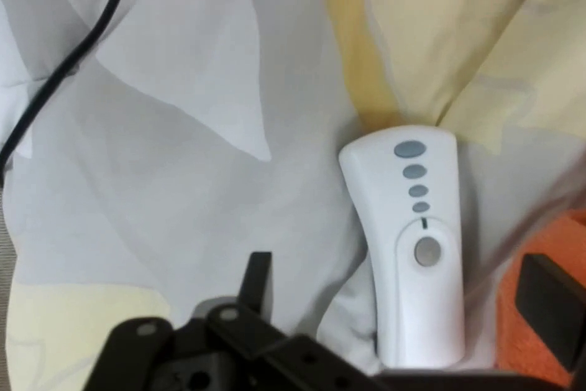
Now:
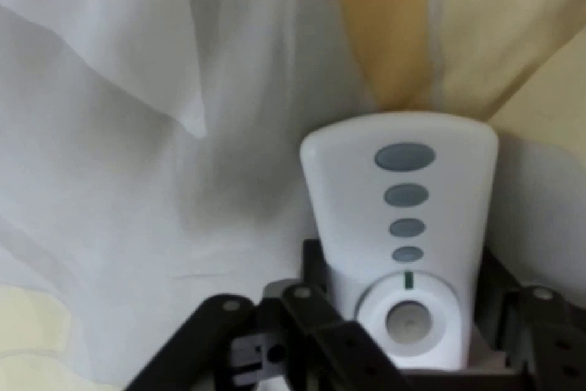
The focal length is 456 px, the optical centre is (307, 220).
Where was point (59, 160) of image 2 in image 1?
[176, 185]
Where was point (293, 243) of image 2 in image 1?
[328, 223]
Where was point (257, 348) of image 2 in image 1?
on the gripper
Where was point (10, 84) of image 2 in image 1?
[147, 140]
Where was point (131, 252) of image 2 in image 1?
[222, 243]
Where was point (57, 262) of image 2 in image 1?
[169, 258]
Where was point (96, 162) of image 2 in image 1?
[201, 183]
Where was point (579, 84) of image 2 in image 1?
[475, 107]
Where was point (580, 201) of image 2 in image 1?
[491, 169]
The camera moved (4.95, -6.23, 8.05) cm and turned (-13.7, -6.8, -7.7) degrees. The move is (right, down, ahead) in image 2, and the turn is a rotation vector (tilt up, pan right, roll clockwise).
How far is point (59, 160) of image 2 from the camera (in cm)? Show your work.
In image 1: (176, 185)
Lens distortion: small
Corrected for the turn = (176, 185) rotated by (13.7, 6.8, 7.7) degrees = (241, 59)
Parallax in x = 241 − 59 = 182 px
Pixels from centre = 241 − 307 = -66 px
Depth = (focal length × move right − pixels from centre × move ahead) ÷ parallax = (456 × 4.95 − (-66) × 8.05) ÷ 182 = (2257.2 − (-531.3)) ÷ 182 = 2788.5 ÷ 182 = 15.3 cm
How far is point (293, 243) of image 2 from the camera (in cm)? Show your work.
In image 1: (328, 223)
Lens distortion: small
Corrected for the turn = (328, 223) rotated by (13.7, 6.8, 7.7) degrees = (391, 118)
Parallax in y = 118 − 243 = -125 px
Pixels from centre = 118 − 220 = -102 px
Depth = (focal length × move down − pixels from centre × move ahead) ÷ parallax = (456 × (-6.23) − (-102) × 8.05) ÷ (-125) = (-2840.88 − (-821.1)) ÷ (-125) = -2019.78 ÷ (-125) = 16.2 cm
